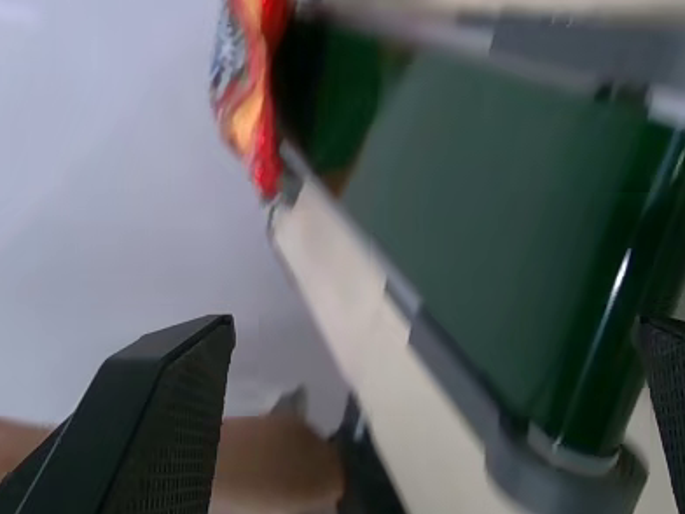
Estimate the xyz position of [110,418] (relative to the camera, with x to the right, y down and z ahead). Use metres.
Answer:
(-0.023, 0.016, 0.069)

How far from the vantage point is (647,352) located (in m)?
0.10

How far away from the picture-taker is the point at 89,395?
7.3 centimetres

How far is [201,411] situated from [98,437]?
0.074ft

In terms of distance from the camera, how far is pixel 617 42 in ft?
0.44

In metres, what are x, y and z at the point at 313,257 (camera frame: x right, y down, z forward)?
(-0.026, 0.001, 0.642)

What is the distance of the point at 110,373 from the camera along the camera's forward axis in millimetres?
77

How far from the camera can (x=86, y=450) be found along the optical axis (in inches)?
2.59

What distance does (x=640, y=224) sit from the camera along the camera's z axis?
0.13 metres

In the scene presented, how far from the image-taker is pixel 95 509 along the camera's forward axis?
0.196ft

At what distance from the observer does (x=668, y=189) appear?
5.00 inches

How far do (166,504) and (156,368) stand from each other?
0.01m

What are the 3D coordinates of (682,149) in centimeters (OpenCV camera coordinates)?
(6.3, -2.0, 12.5)

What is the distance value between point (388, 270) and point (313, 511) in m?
0.52

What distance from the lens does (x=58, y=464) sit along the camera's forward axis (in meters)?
0.06
